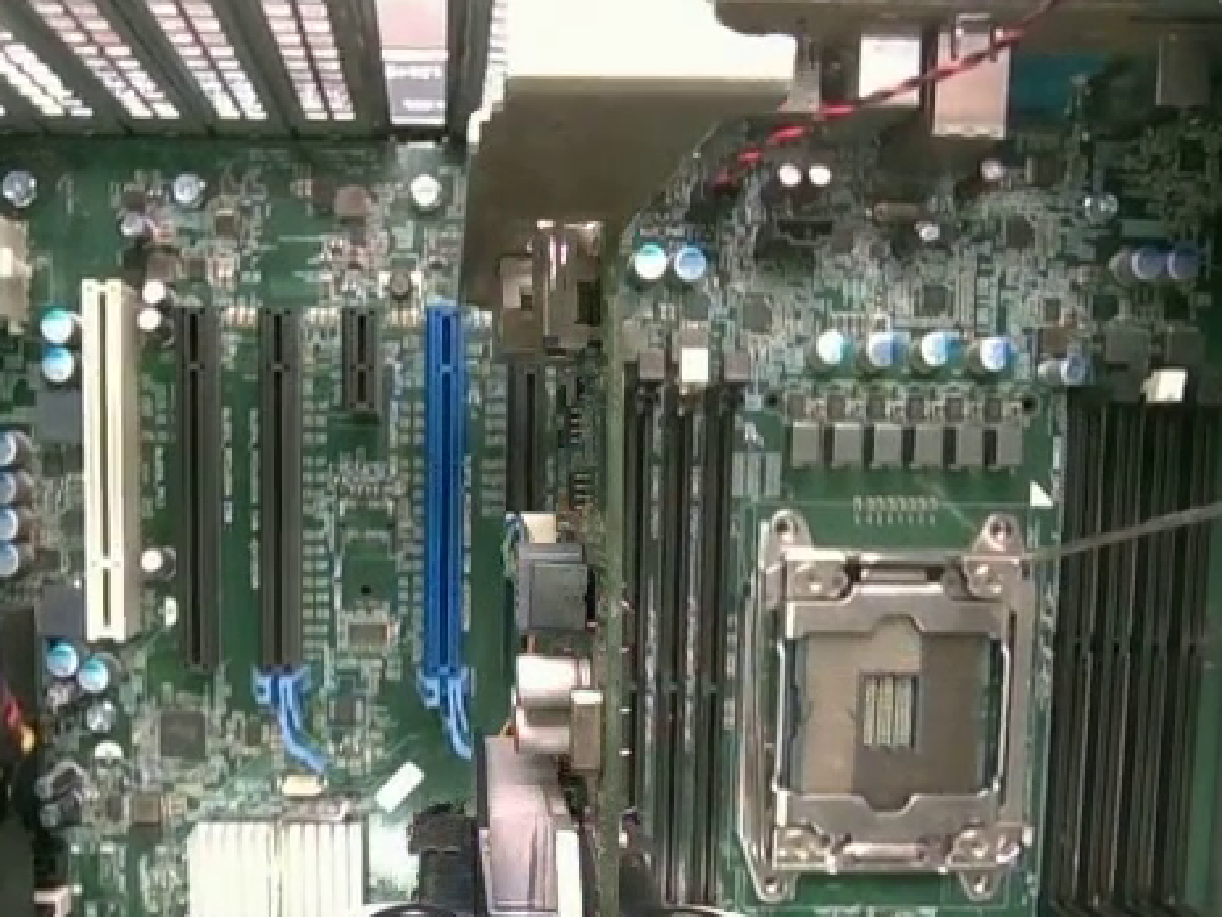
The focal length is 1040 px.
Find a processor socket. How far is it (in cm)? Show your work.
Pixel: (888, 657)
Opposite edges: (885, 870), (890, 551)
Apparent size = √((890 − 885)² + (870 − 551)²) = 319 px
Real size ≈ 8.3 cm
Depth = focal length × real size ÷ apparent size = 1040 × 8.3 ÷ 319 = 27.1 cm
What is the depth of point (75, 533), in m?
0.260
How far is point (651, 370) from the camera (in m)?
0.242
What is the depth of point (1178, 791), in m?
0.270
